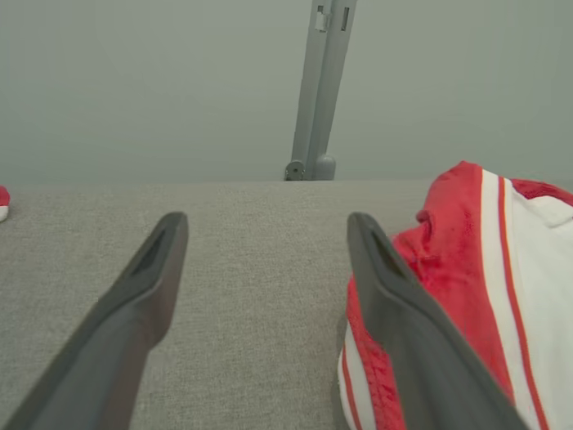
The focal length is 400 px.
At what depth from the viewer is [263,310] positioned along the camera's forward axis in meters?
0.251

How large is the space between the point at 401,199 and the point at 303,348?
20.8cm

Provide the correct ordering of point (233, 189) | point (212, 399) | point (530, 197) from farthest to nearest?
point (233, 189), point (530, 197), point (212, 399)

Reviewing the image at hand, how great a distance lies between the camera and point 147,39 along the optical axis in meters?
0.519

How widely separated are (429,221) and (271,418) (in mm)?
130

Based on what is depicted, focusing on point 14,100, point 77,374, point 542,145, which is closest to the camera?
point 77,374

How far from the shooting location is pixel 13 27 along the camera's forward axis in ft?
1.505

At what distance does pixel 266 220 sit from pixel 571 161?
0.796m

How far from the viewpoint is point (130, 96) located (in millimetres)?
557

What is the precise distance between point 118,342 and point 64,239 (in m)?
0.247

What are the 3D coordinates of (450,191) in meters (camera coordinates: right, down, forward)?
(0.094, -0.014, 0.236)

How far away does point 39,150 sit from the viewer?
1.841ft

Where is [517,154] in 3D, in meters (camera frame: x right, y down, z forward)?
(0.447, -0.117, 0.801)

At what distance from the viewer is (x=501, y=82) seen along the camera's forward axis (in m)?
0.687

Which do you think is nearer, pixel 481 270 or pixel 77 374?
pixel 77 374

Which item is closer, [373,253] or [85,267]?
[373,253]

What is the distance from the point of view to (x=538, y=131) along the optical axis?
0.773 metres

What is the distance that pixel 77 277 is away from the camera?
9.85 inches

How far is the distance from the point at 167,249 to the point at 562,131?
2.975 feet

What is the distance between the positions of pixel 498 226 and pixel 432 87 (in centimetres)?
50.7

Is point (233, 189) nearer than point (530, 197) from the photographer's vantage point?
No

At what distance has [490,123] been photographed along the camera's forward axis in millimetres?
736

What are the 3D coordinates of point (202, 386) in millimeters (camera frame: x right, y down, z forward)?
(-43, 88, 204)
